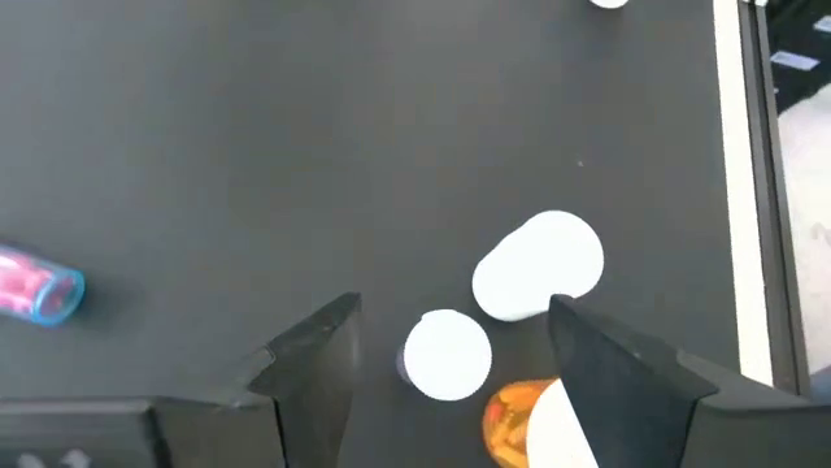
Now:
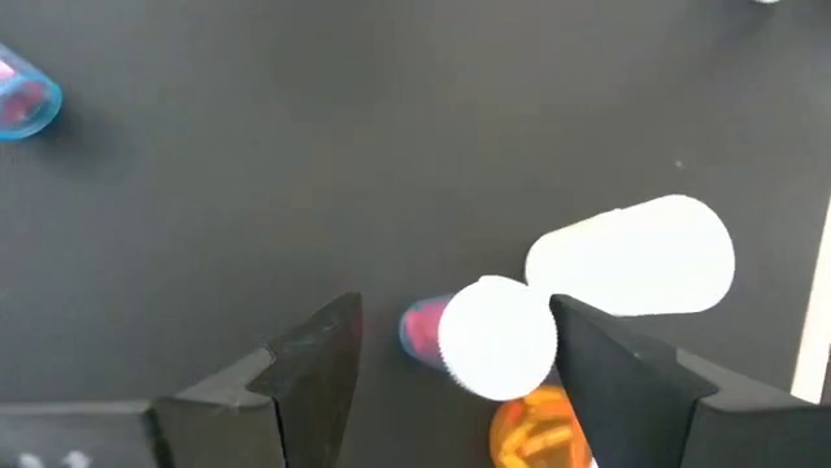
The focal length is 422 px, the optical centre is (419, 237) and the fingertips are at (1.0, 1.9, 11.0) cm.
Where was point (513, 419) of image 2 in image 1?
[496, 417]
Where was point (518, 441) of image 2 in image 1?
[503, 434]
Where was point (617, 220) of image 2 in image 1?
[514, 241]
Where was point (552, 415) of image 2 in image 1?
[526, 405]
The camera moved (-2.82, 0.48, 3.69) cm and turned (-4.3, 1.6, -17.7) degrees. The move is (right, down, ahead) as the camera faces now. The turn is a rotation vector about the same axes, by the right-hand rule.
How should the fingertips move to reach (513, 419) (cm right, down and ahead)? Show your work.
In image 1: (496, 417)
Lens distortion: small
With the camera's turn undone = (496, 417) rotated by (4.3, -1.6, 17.7) degrees = (430, 393)
Disparity in x = 430 − 513 = -83 px
Pixels from centre = 430 − 419 = 11 px
Depth = (focal length × move right − pixels from centre × move ahead) / disparity = (422 × (-2.82) − 11 × 3.69) / (-83) = (-1190.04 − 40.59) / (-83) = -1230.63 / (-83) = 14.8 cm
Right of the camera = (x − centre x) × depth / focal length = (513 − 419) × 14.8 / 422 = 3.3 cm
Down from the camera = (y − centre y) × depth / focal length = (419 − 237) × 14.8 / 422 = 6.4 cm
From the fingertips = (right, down, depth) − fingertips = (3.3, 6.4, 14.8) − (1.0, 1.9, 11.0) = (2.3, 4.5, 3.8) cm
Between the fingers? no
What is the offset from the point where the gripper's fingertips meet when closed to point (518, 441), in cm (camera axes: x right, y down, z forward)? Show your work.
In image 1: (503, 434)
Lens distortion: small
With the camera's turn undone = (503, 434) rotated by (4.3, -1.6, 17.7) degrees = (432, 410)
Disparity in x = 432 − 518 = -86 px
Pixels from centre = 432 − 419 = 13 px
Depth = (focal length × move right − pixels from centre × move ahead) / disparity = (422 × (-2.82) − 13 × 3.69) / (-86) = (-1190.04 − 47.97) / (-86) = -1238.01 / (-86) = 14.4 cm
Right of the camera = (x − centre x) × depth / focal length = (518 − 419) × 14.4 / 422 = 3.4 cm
Down from the camera = (y − centre y) × depth / focal length = (441 − 237) × 14.4 / 422 = 7.0 cm
From the fingertips = (right, down, depth) − fingertips = (3.4, 7.0, 14.4) − (1.0, 1.9, 11.0) = (2.4, 5.1, 3.4) cm
Between the fingers? no
